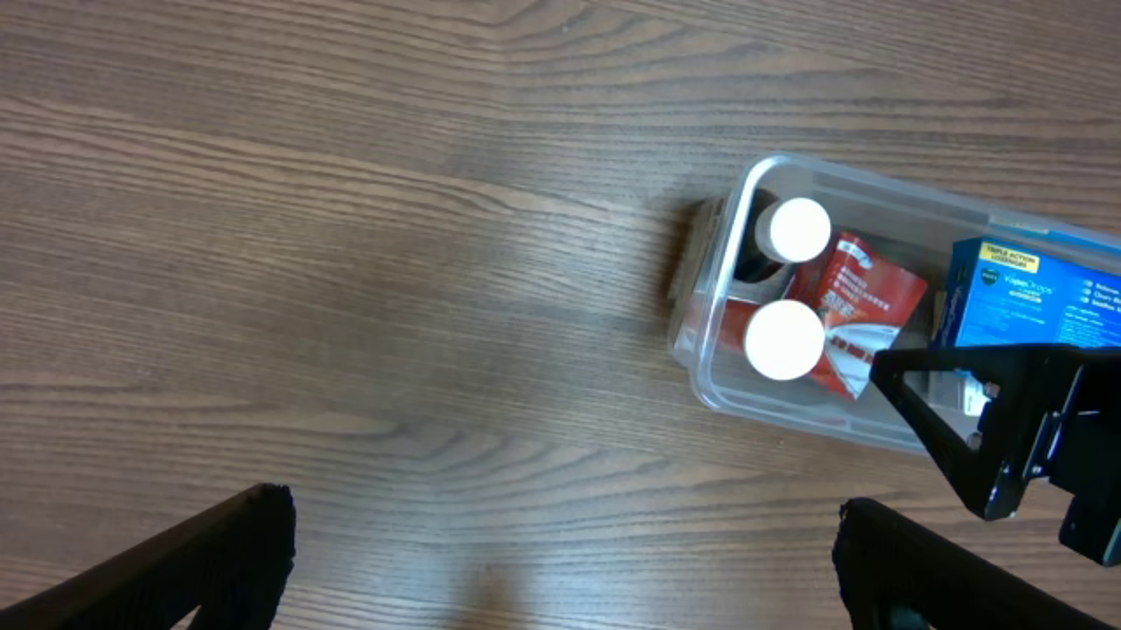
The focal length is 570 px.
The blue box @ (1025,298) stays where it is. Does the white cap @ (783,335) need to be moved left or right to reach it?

Right.

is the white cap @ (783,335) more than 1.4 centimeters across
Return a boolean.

True

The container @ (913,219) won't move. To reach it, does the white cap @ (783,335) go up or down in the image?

Up.

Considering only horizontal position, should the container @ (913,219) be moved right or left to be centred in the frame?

Left.

